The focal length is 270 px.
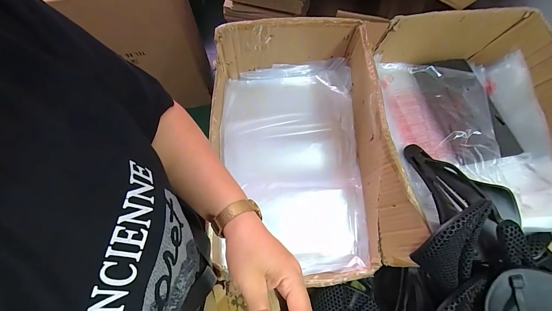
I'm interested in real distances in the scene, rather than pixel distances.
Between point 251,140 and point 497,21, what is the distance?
530 millimetres

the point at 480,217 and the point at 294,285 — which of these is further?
the point at 480,217

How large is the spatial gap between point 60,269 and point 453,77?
2.392 ft

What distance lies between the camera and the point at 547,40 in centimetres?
48.6

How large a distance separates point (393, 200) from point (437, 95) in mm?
304

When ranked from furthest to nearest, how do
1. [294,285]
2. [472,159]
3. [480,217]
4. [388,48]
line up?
[388,48]
[472,159]
[480,217]
[294,285]

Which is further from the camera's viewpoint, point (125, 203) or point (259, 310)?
point (259, 310)

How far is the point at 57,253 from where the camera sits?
0.165m

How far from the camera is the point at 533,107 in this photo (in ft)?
1.731

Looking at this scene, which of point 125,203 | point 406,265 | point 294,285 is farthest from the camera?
point 406,265

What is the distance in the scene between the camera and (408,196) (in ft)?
1.278

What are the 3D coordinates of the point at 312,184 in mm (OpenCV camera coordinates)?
(74, 59, 537)

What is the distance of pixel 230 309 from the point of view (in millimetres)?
521

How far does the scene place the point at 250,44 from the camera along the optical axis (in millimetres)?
516

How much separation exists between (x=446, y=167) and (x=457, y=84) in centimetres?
23.1

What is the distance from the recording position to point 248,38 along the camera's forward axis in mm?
500

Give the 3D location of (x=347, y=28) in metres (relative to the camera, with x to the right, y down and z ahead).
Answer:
(0.131, -0.231, 0.484)

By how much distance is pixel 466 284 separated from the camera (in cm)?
39.6

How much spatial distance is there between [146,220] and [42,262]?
6.3cm

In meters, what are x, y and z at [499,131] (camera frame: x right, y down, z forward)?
(0.468, -0.049, 0.556)

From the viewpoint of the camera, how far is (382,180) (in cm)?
43.4

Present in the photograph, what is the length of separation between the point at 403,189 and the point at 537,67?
39.6cm

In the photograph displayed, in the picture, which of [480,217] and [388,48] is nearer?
[480,217]
